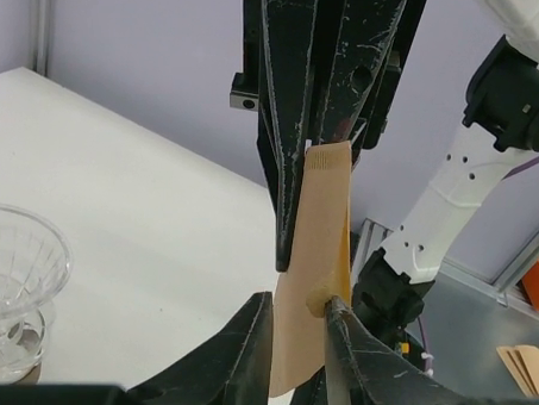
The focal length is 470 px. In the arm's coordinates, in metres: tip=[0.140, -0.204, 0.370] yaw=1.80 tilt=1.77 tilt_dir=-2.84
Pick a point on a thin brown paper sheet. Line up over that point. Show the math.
Thin brown paper sheet: pixel (317, 269)
Spot straight below the gripper: below the image
Gap right in the image ≈ 0.010 m
Gap up in the image ≈ 0.023 m
Image right, in the arm's axes = (cos(yaw), sin(yaw)) = (cos(1.80), sin(1.80)) = (-0.227, 0.974)
Image up, in the arm's axes = (-sin(yaw), cos(yaw)) = (-0.974, -0.227)
Move = gap right × image right + gap up × image up = 0.010 × (-0.227, 0.974) + 0.023 × (-0.974, -0.227) = (-0.025, 0.005) m
New position = tip + move = (0.140, -0.204) + (-0.025, 0.005) = (0.115, -0.199) m
Length of the move = √((-0.025)² + 0.005²) = 0.025 m
Lined up to begin with (within 0.02 m)? 0.025 ≥ 0.02, so no
